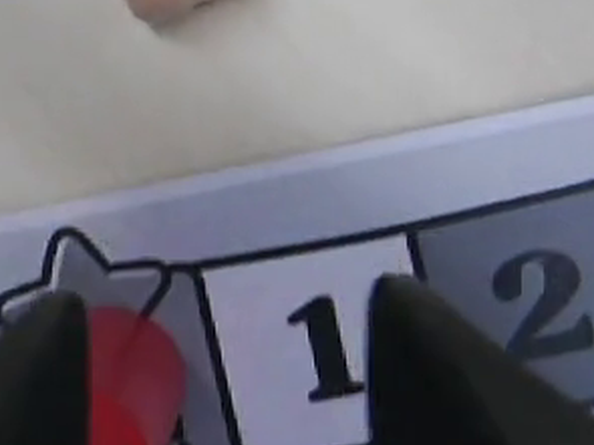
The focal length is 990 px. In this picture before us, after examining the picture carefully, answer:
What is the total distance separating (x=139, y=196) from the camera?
0.215m

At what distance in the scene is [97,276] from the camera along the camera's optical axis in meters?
0.217

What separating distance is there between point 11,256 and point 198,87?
0.056m

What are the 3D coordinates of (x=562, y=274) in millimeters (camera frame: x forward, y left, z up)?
(219, -55, -10)

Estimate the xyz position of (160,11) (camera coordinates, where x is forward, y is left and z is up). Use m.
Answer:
(0.188, 0.026, 0.041)

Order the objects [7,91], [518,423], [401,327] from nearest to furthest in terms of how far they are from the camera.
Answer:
1. [518,423]
2. [401,327]
3. [7,91]

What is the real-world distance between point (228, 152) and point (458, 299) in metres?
0.058

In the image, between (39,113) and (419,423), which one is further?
(39,113)

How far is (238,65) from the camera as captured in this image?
212mm

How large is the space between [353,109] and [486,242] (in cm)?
3.9

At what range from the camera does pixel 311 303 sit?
21.9 cm

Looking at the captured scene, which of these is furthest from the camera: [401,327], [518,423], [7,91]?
[7,91]

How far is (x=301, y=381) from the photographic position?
221mm

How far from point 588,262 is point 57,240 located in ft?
0.371

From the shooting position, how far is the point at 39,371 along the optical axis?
0.101 m

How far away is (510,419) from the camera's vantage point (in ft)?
0.298

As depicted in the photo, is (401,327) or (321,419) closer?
(401,327)

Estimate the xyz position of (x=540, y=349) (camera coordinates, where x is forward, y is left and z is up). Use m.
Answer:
(0.221, -0.051, -0.026)

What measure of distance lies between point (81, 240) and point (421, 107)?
0.079m

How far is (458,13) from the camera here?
0.211 metres

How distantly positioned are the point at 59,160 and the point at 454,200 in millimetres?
85

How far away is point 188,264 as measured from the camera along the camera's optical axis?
21.7 cm

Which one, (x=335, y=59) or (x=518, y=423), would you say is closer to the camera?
(x=518, y=423)
